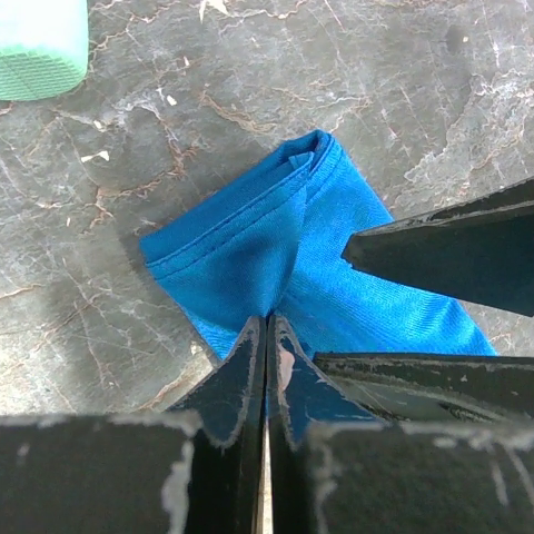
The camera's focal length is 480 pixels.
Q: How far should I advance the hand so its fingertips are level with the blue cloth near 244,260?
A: Around 2 cm to go.
